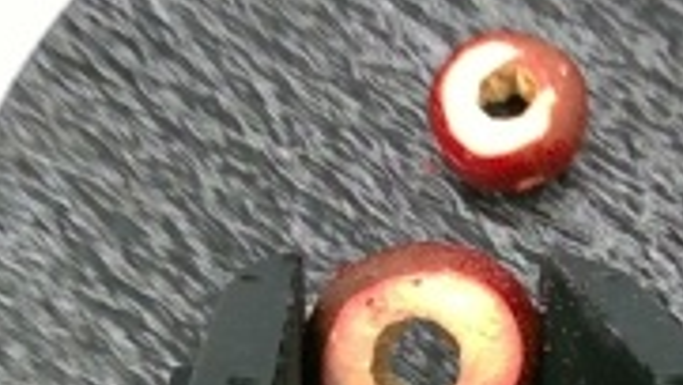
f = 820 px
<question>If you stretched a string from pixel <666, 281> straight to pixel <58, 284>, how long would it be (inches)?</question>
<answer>The estimated distance from pixel <58, 284> to pixel <666, 281> is 4.8 inches.</answer>
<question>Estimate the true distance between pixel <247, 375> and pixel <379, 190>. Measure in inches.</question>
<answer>Straight-line distance, pixel <247, 375> to pixel <379, 190>: 3.8 inches.</answer>
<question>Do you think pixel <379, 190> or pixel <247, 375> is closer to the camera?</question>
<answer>Measured from the camera, the closer of pixel <379, 190> and pixel <247, 375> is pixel <247, 375>.</answer>
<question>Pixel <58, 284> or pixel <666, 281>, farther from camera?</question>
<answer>Depth comparison of pixel <58, 284> and pixel <666, 281>: the farther is pixel <58, 284>.</answer>
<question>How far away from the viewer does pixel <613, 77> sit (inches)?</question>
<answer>Looking through the camera, pixel <613, 77> is about 6.3 inches away.</answer>
